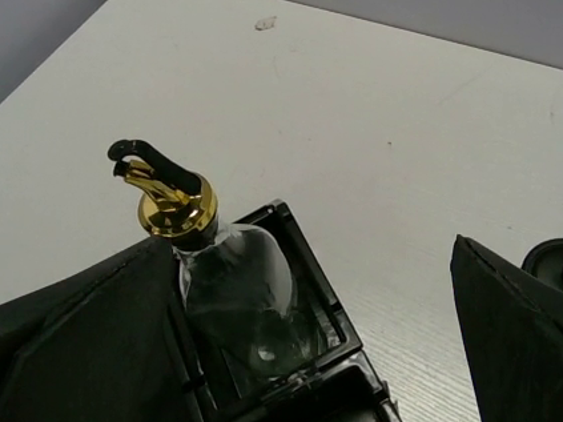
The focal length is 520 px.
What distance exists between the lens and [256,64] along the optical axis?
25.79 inches

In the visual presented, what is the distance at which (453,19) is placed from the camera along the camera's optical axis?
1.895 ft

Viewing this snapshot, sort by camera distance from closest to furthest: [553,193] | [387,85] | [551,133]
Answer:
[553,193] < [551,133] < [387,85]

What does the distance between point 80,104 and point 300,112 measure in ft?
0.961

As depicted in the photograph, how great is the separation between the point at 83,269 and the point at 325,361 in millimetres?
301

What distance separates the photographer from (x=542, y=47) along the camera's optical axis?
0.540 m

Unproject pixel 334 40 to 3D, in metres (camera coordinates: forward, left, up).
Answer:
(0.647, -0.067, 0.215)

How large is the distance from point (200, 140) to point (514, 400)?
0.545 metres

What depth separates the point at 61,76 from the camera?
2.385 feet

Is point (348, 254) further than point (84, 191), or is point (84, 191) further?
point (84, 191)

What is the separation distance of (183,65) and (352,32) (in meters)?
0.222

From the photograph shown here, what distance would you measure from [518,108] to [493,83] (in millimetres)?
44

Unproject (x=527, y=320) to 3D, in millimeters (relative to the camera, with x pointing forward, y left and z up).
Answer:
(90, -44, -20)

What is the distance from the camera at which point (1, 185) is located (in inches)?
25.35

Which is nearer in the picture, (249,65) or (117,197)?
(117,197)

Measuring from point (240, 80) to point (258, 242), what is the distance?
0.399m

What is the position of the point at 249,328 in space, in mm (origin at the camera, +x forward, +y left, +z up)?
(314, 18, -69)

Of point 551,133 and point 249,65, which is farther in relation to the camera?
point 249,65

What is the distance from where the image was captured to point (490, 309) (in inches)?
4.37

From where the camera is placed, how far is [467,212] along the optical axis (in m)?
0.486

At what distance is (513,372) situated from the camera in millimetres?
97

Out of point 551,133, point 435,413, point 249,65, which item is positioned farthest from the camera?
point 249,65

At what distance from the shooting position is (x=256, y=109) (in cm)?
61.6
